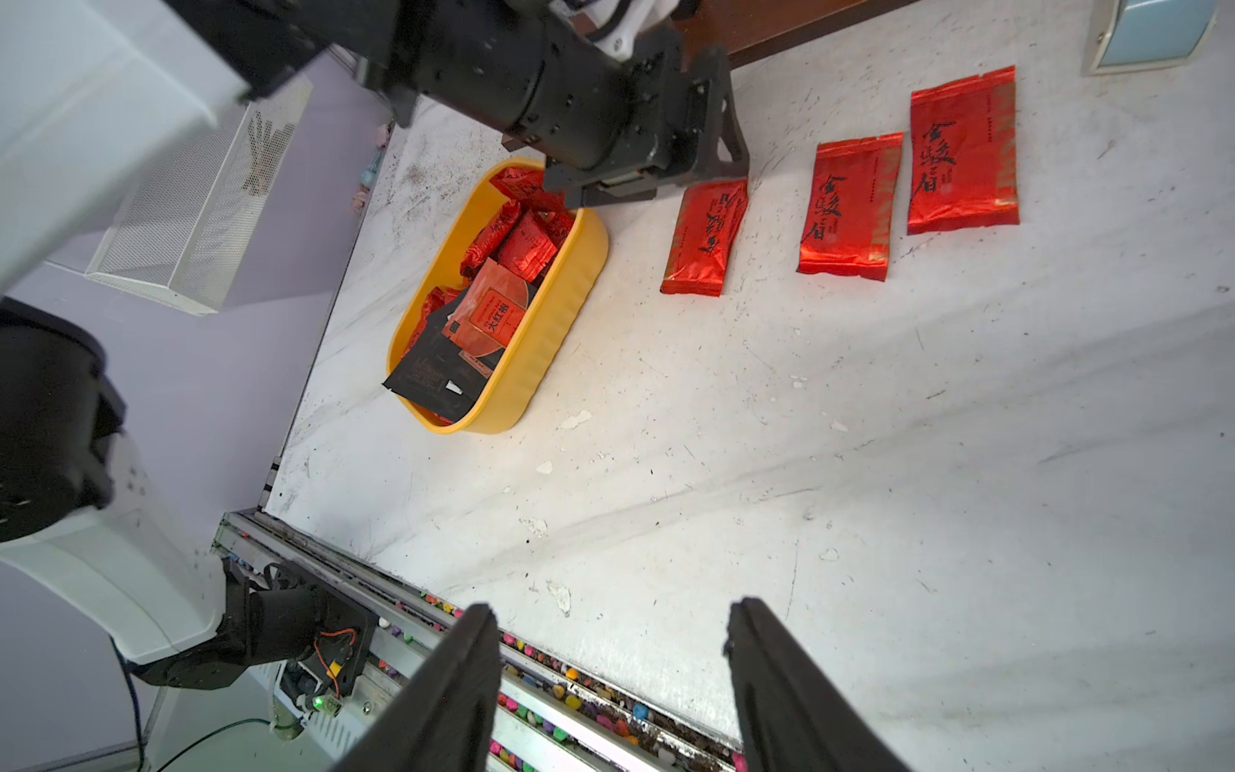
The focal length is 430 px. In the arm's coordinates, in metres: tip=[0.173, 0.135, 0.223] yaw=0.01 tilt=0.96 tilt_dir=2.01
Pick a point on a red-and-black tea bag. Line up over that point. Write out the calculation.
Red-and-black tea bag: pixel (714, 202)
Spot straight below the gripper: (785, 585)
Error right in the image ~ -0.015 m
Error up in the image ~ 0.266 m
Image right, in the arm's axes = (cos(yaw), sin(yaw)) = (cos(0.01), sin(0.01)) = (1.000, 0.010)
Image up, in the arm's axes = (-sin(yaw), cos(yaw)) = (-0.010, 1.000)
Move = error right * image right + error up * image up = -0.015 * (1.000, 0.010) + 0.266 * (-0.010, 1.000) = (-0.018, 0.266) m
Goal = tip + move = (0.173, 0.135) + (-0.018, 0.266) = (0.155, 0.401) m
Length of the move = sqrt((-0.018)**2 + 0.266**2) = 0.267 m
Already lined up (within 0.02 m)? 0.267 >= 0.02, so no
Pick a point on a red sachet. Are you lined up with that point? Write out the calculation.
Red sachet: pixel (962, 116)
Spot straight below the gripper: (785, 585)
Error right in the image ~ 0.147 m
Error up in the image ~ 0.263 m
Image right, in the arm's axes = (cos(yaw), sin(yaw)) = (cos(0.01), sin(0.01)) = (1.000, 0.010)
Image up, in the arm's axes = (-sin(yaw), cos(yaw)) = (-0.010, 1.000)
Move = error right * image right + error up * image up = 0.147 * (1.000, 0.010) + 0.263 * (-0.010, 1.000) = (0.144, 0.264) m
Goal = tip + move = (0.173, 0.135) + (0.144, 0.264) = (0.317, 0.399) m
Length of the move = sqrt(0.144**2 + 0.264**2) = 0.301 m
Lined up (within 0.02 m)? 0.301 >= 0.02, so no
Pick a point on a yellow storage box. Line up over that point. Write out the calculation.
Yellow storage box: pixel (581, 258)
Spot straight below the gripper: (785, 585)
Error right in the image ~ -0.126 m
Error up in the image ~ 0.235 m
Image right, in the arm's axes = (cos(yaw), sin(yaw)) = (cos(0.01), sin(0.01)) = (1.000, 0.010)
Image up, in the arm's axes = (-sin(yaw), cos(yaw)) = (-0.010, 1.000)
Move = error right * image right + error up * image up = -0.126 * (1.000, 0.010) + 0.235 * (-0.010, 1.000) = (-0.128, 0.234) m
Goal = tip + move = (0.173, 0.135) + (-0.128, 0.234) = (0.045, 0.369) m
Length of the move = sqrt((-0.128)**2 + 0.234**2) = 0.267 m
Already lined up (within 0.02 m)? 0.267 >= 0.02, so no
